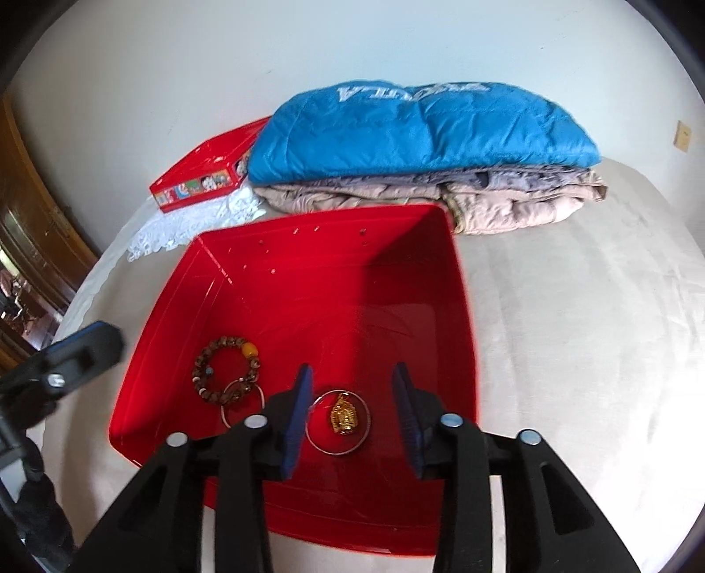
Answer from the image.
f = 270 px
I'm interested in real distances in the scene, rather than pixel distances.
Point (517, 244) and point (397, 423): distance? A rough figure will do. Say it as you would aloud.

twenty-two centimetres

Give the depth of point (280, 275) relative to the camera. A rough figure will do. Say it as you would aloud.

twenty-eight centimetres

Camera-to-point (264, 152) range? A rough figure will do. Say it as you would aloud.

thirty-one centimetres

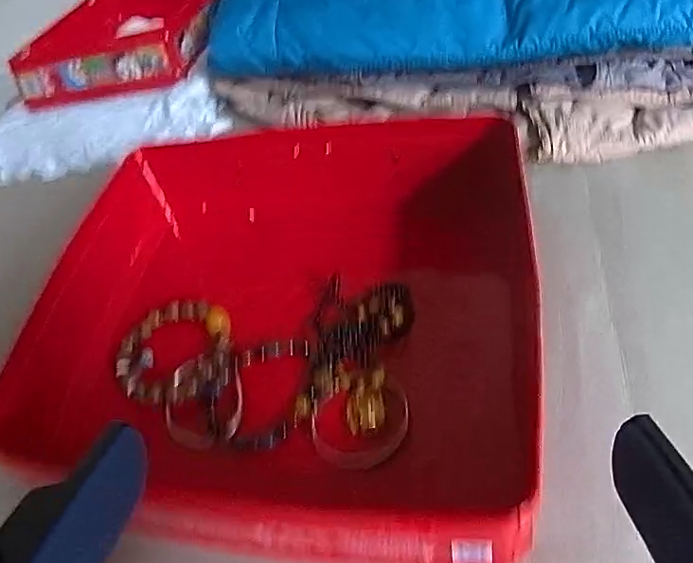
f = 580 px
Point (243, 60) and point (438, 154): distance? A rough figure will do. Say it as you would aloud.

twenty centimetres

Give the depth of point (243, 60) relative to the camera. A rough figure will do. Say it as you would aloud.

forty-four centimetres

Camera-to-point (438, 154) range? A rough figure will do. Say it as you would aloud.

thirty-four centimetres

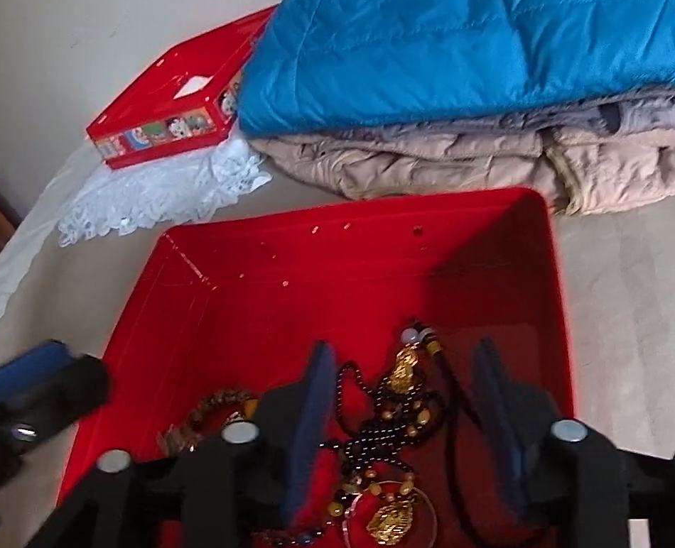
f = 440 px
Point (453, 67) and point (131, 370): distance? A rough figure will do. Say it as you would aloud.

thirty centimetres

Give the depth of point (161, 209) relative to the camera. A rough figure will do. Say it as you would aloud.

forty-two centimetres

Camera-to-point (453, 67) range? A rough figure will do. Say it as you would aloud.

twenty-seven centimetres

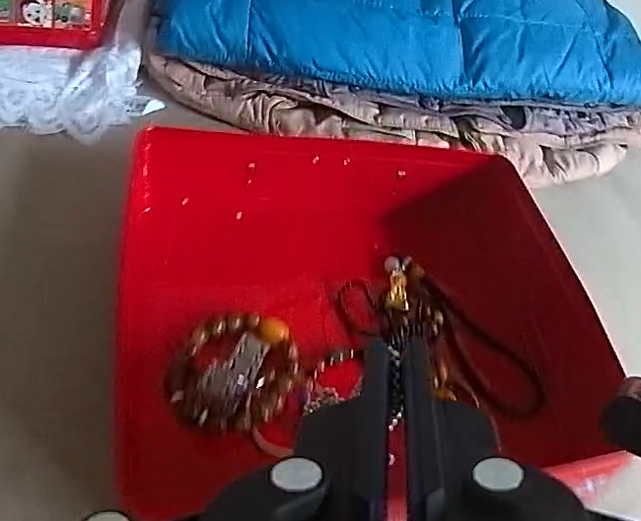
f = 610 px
Point (442, 483) and point (391, 81): distance? A rough figure will do. Say it as you would aloud.

forty-two centimetres

Give the depth of point (391, 81) relative to the camera. A rough figure will do. Say it as you would aloud.

forty-six centimetres

Camera-to-point (108, 398) range? A rough figure will do. Say it as you would aloud.

thirty centimetres

